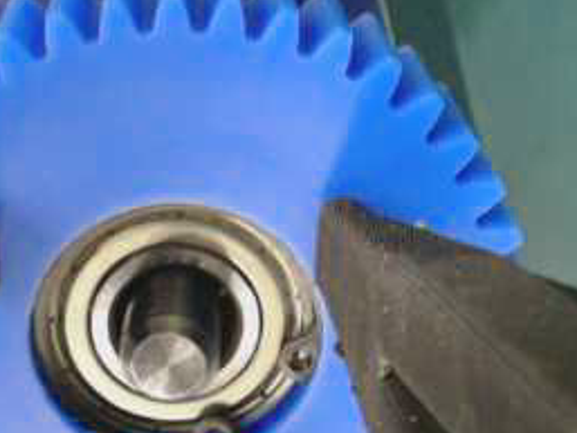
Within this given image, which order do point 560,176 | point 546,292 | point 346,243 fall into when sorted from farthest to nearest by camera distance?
point 560,176 > point 346,243 > point 546,292

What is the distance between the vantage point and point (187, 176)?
0.161 metres

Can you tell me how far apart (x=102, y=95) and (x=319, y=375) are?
4.5cm

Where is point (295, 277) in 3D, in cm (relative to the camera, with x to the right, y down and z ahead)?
(0.1, 0.7, 17.2)

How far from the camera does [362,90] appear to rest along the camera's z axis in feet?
0.523

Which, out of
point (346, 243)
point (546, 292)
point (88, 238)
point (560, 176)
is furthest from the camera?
point (560, 176)

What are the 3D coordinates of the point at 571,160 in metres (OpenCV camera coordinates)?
(0.046, -0.009, 0.244)

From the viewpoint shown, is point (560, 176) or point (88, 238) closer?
point (88, 238)

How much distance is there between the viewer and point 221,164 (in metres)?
0.161

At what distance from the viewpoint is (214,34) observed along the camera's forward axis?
0.155 metres

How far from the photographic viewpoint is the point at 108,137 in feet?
0.519

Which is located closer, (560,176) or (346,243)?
(346,243)

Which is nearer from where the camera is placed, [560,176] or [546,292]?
[546,292]

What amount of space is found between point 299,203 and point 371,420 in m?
0.033

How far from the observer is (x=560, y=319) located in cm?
11.0

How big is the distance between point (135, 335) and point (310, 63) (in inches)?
1.44

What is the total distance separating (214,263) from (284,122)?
20 millimetres

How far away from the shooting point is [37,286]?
165 mm

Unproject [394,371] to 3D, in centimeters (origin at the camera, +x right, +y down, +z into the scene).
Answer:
(0.9, 1.4, 13.0)

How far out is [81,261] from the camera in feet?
0.545

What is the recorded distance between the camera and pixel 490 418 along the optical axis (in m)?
0.100

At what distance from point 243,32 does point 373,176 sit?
22 millimetres
